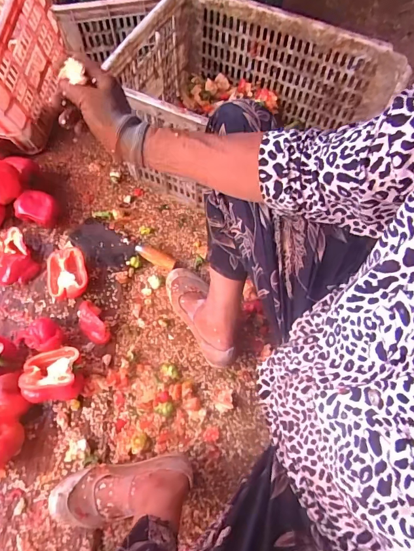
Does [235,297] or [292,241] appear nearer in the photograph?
[292,241]

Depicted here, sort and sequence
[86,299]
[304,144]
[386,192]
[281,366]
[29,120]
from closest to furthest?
1. [386,192]
2. [304,144]
3. [281,366]
4. [86,299]
5. [29,120]

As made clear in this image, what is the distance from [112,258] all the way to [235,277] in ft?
1.180

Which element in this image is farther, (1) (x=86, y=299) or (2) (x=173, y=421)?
(1) (x=86, y=299)

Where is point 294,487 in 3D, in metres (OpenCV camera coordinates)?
(0.095, 0.232, 0.432)

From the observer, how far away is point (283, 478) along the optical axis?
437 mm

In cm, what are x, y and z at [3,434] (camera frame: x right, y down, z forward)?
(-35.2, 27.5, 65.8)

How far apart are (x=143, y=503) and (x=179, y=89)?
0.961m

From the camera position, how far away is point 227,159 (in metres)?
0.453

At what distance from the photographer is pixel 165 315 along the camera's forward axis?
83.6 cm

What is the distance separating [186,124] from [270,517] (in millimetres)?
613

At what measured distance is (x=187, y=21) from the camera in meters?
0.886

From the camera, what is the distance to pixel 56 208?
36.56 inches

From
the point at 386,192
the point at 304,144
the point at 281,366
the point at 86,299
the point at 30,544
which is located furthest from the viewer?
the point at 86,299

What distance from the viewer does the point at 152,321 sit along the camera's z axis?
0.828 meters

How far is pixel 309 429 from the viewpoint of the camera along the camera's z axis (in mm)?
406

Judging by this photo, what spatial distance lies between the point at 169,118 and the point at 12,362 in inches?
22.01

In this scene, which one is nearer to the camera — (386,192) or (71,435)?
(386,192)

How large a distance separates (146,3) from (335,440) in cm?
96.2

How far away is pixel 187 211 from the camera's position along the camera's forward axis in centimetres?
95.4

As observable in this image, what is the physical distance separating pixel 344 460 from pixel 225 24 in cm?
91.0

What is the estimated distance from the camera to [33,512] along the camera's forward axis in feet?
2.184

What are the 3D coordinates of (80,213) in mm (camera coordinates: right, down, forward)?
(-320, -157, 953)
